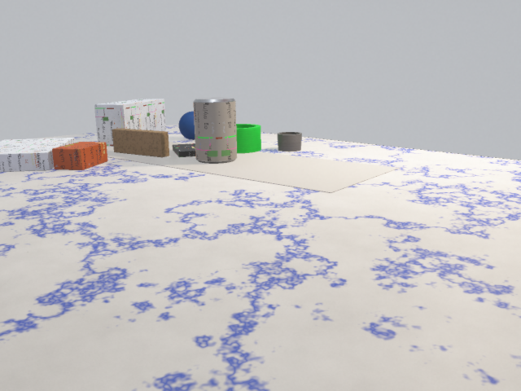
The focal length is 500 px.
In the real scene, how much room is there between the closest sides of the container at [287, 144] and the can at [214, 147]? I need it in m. 0.118
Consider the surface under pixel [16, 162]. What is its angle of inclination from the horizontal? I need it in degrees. 90
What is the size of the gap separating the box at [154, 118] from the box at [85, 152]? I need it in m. 0.171
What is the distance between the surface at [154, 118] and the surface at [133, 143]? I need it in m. 0.244
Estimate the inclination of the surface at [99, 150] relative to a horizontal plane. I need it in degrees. 90
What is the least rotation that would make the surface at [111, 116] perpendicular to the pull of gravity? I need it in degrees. 90
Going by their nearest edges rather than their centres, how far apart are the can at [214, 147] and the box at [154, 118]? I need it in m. 0.245
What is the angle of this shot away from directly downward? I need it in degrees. 76
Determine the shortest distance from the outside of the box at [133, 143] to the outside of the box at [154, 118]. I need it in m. 0.059
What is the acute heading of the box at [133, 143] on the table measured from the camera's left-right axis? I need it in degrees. 33
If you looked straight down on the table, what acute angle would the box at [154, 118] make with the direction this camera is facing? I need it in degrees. 15
